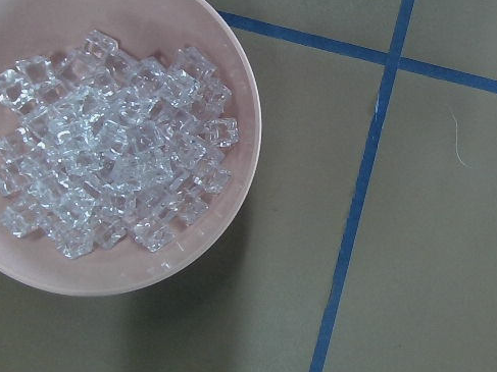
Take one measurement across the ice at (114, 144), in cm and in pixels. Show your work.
True span ≈ 14.9 cm
Edge pixels: (114, 39), (114, 244)
Span in pixels = 244 − 39 = 205 px
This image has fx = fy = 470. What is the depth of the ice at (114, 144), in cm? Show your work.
Depth = focal length × true span ÷ span in pixels = 470 × 14.9 ÷ 205 = 34.2 cm
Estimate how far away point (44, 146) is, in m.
0.323
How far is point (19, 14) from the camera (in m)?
0.301
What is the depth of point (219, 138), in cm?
34.7
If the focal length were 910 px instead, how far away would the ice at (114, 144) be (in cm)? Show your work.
Depth = focal length × true span ÷ span in pixels = 910 × 14.9 ÷ 205 = 66.1 cm
